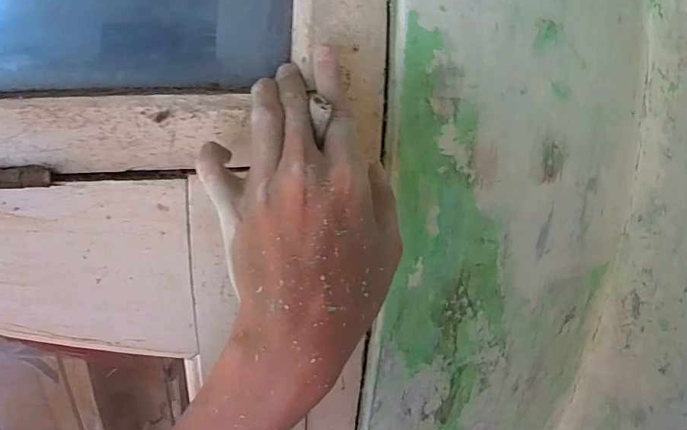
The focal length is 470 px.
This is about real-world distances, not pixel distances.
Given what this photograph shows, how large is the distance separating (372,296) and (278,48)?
0.550 feet

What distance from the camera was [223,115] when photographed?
0.263 meters

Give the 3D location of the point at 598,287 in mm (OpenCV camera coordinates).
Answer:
(295, 94, 485)

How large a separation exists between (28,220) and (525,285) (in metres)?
0.407

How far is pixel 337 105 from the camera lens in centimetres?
25.3

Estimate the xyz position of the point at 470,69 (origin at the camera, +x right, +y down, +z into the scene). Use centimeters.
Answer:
(9.3, -10.3, 32.0)

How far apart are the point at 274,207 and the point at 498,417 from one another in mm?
417

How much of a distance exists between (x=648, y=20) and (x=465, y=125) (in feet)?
0.905

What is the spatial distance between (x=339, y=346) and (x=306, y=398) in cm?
2.9

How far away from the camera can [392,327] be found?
36.9 cm

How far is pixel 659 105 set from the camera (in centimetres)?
40.5

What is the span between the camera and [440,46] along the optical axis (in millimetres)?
304

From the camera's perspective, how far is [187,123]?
0.255 meters

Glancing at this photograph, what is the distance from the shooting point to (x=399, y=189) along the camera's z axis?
329mm

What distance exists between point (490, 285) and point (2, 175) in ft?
1.241

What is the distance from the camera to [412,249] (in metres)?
0.351

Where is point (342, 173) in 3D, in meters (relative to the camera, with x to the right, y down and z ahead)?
(-0.001, -0.020, 0.226)

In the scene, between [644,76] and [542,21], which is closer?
[542,21]

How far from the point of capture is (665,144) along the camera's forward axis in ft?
1.332
